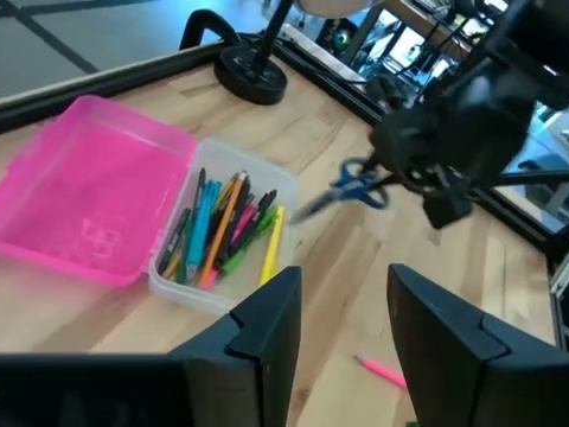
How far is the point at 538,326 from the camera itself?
0.580m

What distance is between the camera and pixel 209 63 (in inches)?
26.30

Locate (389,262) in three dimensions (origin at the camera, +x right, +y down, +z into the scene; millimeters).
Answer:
(148, 69, 530)

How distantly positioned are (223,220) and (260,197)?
0.287ft

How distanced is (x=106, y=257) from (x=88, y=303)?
0.044 metres

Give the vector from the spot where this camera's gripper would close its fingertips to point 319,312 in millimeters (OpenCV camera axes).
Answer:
(22, 90, 317)

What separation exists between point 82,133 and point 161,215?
135 mm

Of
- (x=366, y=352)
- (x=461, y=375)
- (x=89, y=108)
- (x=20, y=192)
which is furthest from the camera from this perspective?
(x=89, y=108)

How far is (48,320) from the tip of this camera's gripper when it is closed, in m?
0.297

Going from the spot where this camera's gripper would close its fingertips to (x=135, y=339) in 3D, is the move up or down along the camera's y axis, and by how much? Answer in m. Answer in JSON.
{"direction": "down", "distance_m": 0.086}

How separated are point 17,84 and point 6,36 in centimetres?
33.1

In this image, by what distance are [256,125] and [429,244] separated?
333 mm

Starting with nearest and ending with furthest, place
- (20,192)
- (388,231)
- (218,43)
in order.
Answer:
(20,192) → (388,231) → (218,43)

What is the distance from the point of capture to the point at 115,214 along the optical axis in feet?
1.300

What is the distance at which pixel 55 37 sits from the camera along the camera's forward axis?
1908 mm

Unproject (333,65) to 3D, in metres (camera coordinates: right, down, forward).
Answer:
(0.114, -0.337, 0.873)

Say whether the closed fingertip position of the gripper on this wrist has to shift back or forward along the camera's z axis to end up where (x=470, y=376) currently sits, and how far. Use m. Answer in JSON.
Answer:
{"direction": "back", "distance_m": 0.049}

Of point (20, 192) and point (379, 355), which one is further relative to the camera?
point (379, 355)

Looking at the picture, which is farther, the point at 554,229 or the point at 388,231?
the point at 554,229

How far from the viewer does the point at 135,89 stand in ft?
1.778

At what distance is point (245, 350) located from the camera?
0.201ft

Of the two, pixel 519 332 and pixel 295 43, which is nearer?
pixel 519 332

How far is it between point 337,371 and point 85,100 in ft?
1.322

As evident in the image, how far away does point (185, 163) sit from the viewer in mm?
481

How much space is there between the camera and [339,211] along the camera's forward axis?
0.558 m

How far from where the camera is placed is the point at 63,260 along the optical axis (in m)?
0.333

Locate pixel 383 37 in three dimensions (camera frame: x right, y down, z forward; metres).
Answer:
(0.756, -1.337, 2.870)
